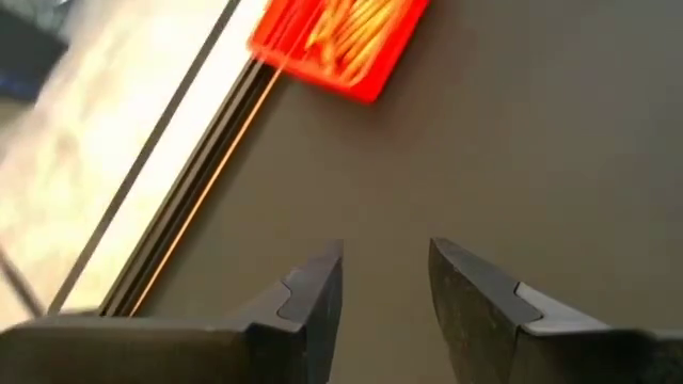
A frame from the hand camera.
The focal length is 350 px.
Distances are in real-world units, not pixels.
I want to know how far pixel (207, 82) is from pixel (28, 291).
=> 132.3 cm.
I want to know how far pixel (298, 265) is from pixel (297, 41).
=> 20.2 cm.
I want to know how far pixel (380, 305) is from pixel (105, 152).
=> 190.7 cm.
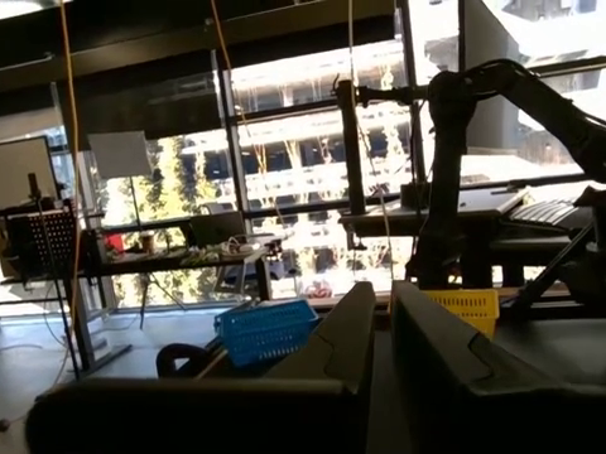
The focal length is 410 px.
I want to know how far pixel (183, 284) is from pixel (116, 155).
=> 121.3 cm.
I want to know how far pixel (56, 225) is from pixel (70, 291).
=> 59.2 cm.
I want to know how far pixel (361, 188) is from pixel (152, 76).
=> 286.9 cm.
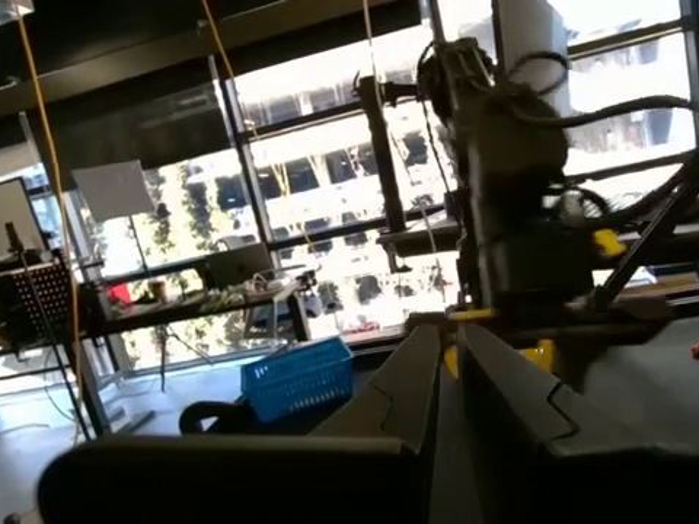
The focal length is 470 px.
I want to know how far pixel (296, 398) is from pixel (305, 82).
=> 287.9 cm.
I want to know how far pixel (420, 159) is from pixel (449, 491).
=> 270.9 cm.
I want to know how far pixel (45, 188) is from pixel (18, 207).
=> 23.9 cm.
